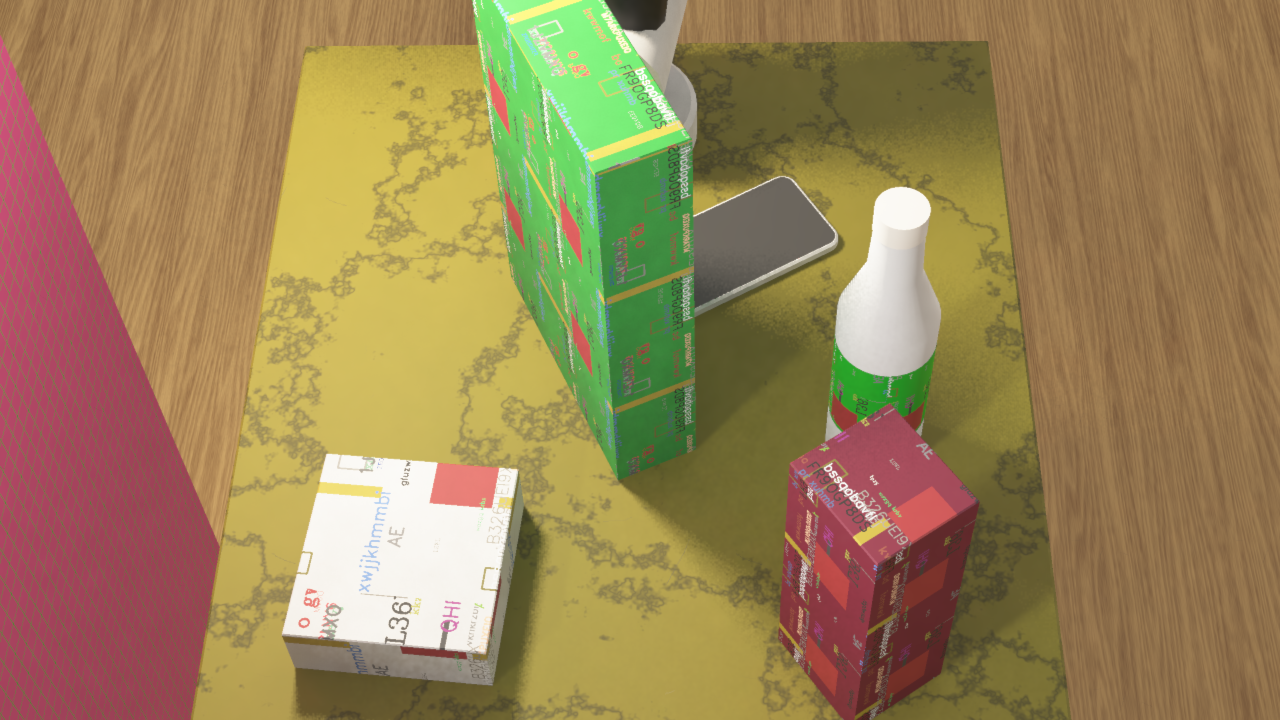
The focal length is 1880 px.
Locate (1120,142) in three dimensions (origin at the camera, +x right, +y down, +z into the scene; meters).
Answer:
(0.659, -0.298, 2.572)

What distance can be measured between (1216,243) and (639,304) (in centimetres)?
160.9

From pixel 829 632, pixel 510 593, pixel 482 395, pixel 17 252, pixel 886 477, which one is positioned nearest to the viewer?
pixel 886 477

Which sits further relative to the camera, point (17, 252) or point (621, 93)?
point (17, 252)

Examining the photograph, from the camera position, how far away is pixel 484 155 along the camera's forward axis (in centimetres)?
135.2

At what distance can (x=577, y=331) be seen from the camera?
113.7 cm

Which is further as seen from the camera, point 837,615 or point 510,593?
point 510,593

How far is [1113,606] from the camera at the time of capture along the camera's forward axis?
7.098 feet

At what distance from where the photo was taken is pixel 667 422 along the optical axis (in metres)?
1.16

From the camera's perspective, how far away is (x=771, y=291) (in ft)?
4.18

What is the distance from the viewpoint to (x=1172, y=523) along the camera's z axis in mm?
2224

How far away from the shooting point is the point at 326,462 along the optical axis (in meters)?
1.15

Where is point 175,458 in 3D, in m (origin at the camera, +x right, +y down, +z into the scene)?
(-0.472, 0.100, 1.906)

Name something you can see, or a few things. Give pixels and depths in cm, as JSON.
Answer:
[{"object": "bottle", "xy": [886, 321], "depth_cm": 106.0}]

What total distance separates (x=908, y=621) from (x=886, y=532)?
9.4 cm

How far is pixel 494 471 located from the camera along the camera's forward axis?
1.15m

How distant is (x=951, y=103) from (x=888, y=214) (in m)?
0.39

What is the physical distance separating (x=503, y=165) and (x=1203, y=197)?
1.59m
